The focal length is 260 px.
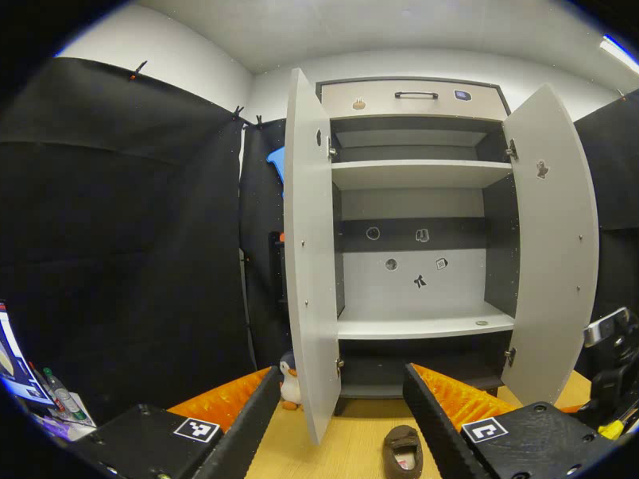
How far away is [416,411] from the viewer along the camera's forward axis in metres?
0.101

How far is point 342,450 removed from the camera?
0.368 meters

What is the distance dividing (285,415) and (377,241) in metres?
0.627

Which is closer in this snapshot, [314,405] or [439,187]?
[314,405]

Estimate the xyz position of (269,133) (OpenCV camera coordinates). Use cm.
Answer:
(-25.4, -59.2, 114.3)

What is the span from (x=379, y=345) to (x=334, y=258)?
37.6 cm

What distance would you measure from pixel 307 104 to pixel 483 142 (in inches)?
21.70

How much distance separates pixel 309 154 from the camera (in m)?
0.398

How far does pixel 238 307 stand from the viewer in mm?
1063

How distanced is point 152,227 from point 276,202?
55.6cm

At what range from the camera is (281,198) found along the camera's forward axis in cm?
112.1

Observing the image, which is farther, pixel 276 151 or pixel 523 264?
pixel 276 151

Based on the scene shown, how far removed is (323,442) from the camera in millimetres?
398

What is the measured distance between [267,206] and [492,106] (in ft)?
3.193

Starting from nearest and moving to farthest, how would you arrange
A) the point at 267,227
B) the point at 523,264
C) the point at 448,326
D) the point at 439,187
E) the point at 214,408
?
the point at 214,408, the point at 523,264, the point at 448,326, the point at 439,187, the point at 267,227

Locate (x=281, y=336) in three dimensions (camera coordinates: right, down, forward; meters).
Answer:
(-0.186, 0.510, 1.101)

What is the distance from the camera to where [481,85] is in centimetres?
47.5

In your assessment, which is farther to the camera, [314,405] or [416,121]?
[416,121]

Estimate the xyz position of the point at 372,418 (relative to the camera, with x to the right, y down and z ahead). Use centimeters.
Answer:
(12.3, 51.8, 48.8)

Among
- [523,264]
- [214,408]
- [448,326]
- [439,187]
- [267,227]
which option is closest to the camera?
[214,408]

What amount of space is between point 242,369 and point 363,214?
969mm

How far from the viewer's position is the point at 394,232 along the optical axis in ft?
2.367

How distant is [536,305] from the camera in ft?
1.168
